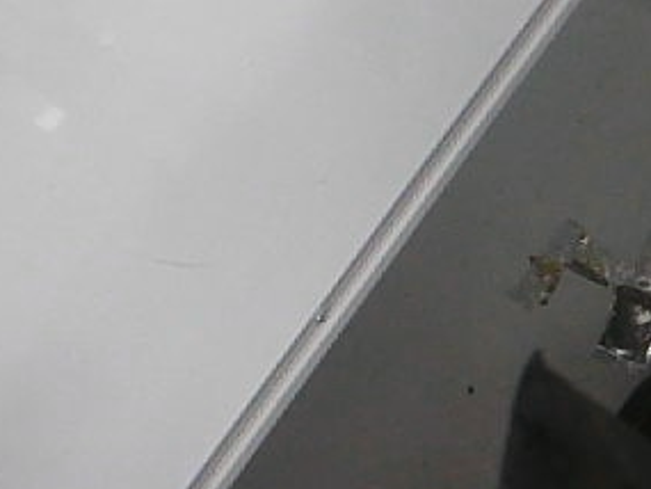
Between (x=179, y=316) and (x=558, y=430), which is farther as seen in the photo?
(x=179, y=316)

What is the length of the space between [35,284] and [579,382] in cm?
72.8

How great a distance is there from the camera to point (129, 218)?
1.040ft

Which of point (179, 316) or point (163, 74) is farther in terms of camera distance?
point (179, 316)

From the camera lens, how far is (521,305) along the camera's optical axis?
969 mm

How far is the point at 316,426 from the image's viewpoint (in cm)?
92.1

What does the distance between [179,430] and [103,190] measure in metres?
0.09

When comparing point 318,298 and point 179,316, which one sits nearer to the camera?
point 179,316

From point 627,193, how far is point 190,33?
29.68 inches

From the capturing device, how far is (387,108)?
35.5 cm

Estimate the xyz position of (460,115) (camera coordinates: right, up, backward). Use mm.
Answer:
(45, 43, -379)

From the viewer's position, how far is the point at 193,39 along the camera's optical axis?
1.004 ft

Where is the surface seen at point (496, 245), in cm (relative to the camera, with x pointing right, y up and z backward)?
(14.5, -0.1, -97.4)

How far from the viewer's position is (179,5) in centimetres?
30.0

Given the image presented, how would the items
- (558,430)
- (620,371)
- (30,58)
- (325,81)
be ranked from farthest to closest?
(620,371) → (325,81) → (30,58) → (558,430)

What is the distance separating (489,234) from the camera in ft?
3.19

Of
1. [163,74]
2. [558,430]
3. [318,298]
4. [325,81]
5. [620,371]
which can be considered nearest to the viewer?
[558,430]

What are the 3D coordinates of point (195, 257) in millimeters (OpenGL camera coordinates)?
(-39, -4, -333)

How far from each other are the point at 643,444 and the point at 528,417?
12 mm

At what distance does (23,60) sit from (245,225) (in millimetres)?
87

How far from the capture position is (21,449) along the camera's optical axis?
323 millimetres

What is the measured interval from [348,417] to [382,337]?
0.235ft

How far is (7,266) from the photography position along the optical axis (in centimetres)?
30.0
